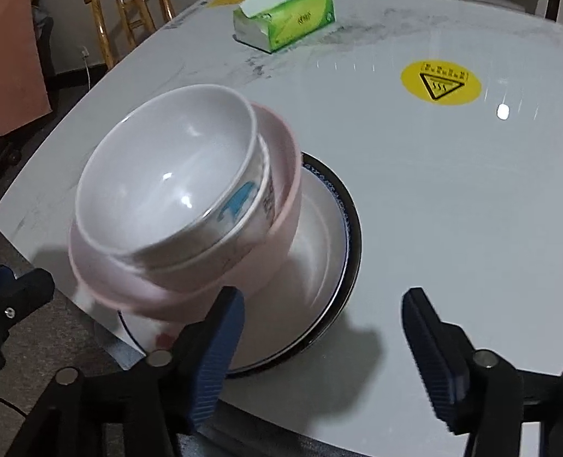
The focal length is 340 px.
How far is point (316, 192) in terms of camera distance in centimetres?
23.8

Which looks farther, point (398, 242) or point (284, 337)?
point (398, 242)

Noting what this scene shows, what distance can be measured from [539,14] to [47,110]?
2.625 m

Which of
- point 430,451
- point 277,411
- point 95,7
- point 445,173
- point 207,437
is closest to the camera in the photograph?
point 430,451

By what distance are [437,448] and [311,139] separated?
0.933 ft

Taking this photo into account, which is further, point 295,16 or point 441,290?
point 295,16

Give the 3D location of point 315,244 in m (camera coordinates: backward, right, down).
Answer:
(-0.232, 0.023, 0.011)

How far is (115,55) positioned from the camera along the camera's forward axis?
5.177 feet

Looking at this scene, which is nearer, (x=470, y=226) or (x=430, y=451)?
(x=430, y=451)

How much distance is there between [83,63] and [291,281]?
7.928 ft

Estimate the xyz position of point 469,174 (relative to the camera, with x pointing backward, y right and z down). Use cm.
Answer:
(-25.8, 16.4, -4.6)

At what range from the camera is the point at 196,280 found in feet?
0.516

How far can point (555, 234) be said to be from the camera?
0.680ft

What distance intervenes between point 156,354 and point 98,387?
20 millimetres

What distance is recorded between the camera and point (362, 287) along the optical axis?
22.9 cm

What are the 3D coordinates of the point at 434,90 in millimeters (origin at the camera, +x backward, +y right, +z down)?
(-326, 170, -155)

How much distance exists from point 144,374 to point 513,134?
357mm

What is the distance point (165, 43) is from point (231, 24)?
0.139 m

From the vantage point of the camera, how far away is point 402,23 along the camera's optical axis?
0.428m

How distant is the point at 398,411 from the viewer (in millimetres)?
179

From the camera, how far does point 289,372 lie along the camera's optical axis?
0.210m

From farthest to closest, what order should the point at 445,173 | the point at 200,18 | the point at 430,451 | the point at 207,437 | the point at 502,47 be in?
the point at 200,18 > the point at 502,47 > the point at 445,173 > the point at 207,437 > the point at 430,451

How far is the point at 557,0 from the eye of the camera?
1.870 ft
